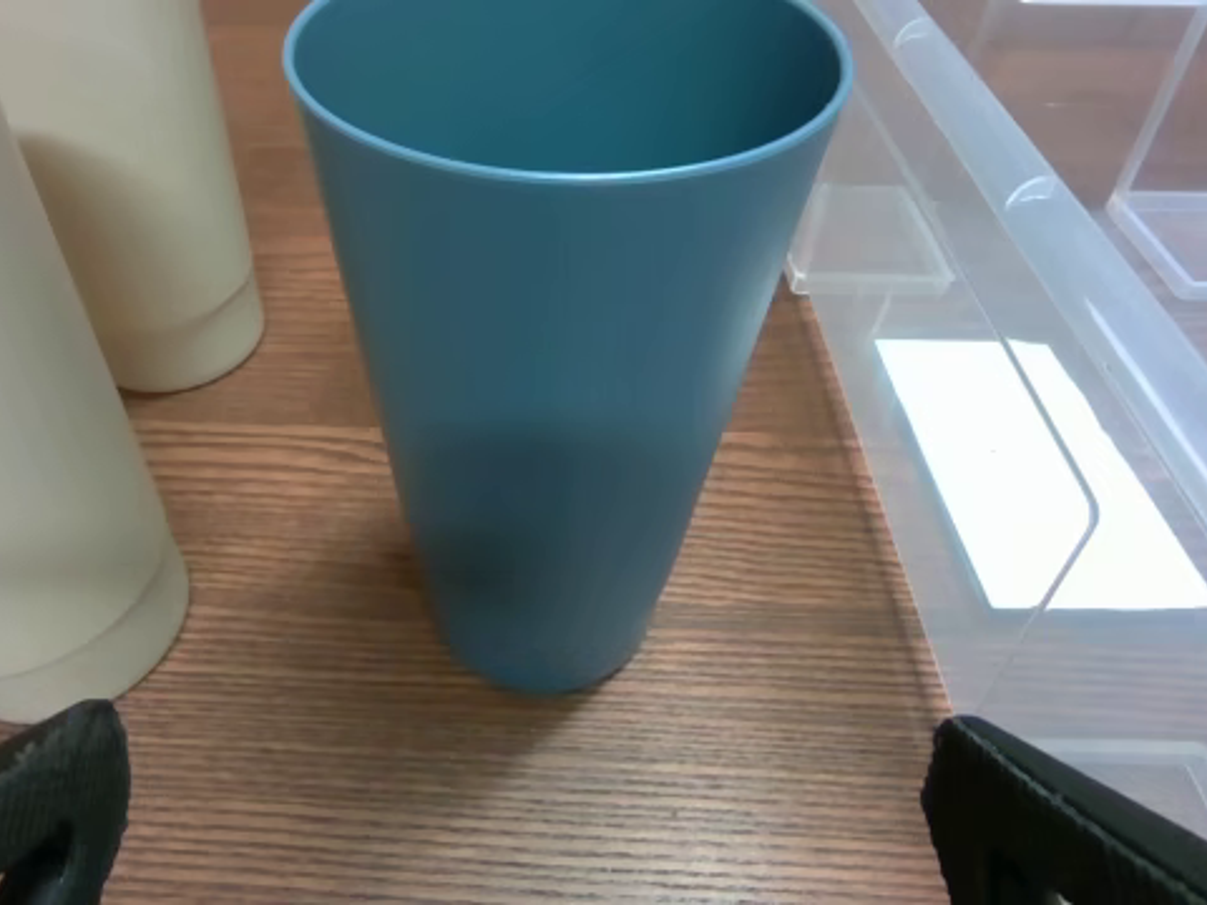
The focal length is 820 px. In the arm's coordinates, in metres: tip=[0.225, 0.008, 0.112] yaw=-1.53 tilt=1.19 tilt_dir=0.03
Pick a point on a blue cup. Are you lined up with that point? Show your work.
Blue cup: pixel (572, 142)
Going straight down, the gripper lands: below the picture
Gap right in the picture ≈ 0.008 m
Gap up in the picture ≈ 0.130 m
Picture right, in the arm's axes = (cos(yaw), sin(yaw)) = (cos(-1.53), sin(-1.53)) = (0.041, -0.999)
Picture up, in the arm's axes = (-sin(yaw), cos(yaw)) = (0.999, 0.041)
Move = gap right × picture right + gap up × picture up = 0.008 × (0.041, -0.999) + 0.130 × (0.999, 0.041) = (0.130, -0.003) m
Goal = tip + move = (0.225, 0.008) + (0.130, -0.003) = (0.355, 0.005) m
Length of the move = √(0.130² + (-0.003)²) = 0.130 m
Lined up (within 0.02 m)? 0.130 ≥ 0.02, so no
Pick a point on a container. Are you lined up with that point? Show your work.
Container: pixel (1092, 411)
Going straight down, the gripper lands: below the picture
Gap right in the picture ≈ 0.105 m
Gap up in the picture ≈ 0.069 m
Picture right, in the arm's axes = (cos(yaw), sin(yaw)) = (cos(-1.53), sin(-1.53)) = (0.041, -0.999)
Picture up, in the arm's axes = (-sin(yaw), cos(yaw)) = (0.999, 0.041)
Move = gap right × picture right + gap up × picture up = 0.105 × (0.041, -0.999) + 0.069 × (0.999, 0.041) = (0.073, -0.102) m
Goal = tip + move = (0.225, 0.008) + (0.073, -0.102) = (0.298, -0.094) m
Length of the move = √(0.073² + (-0.102)²) = 0.125 m
Lined up (within 0.02 m)? 0.125 ≥ 0.02, so no
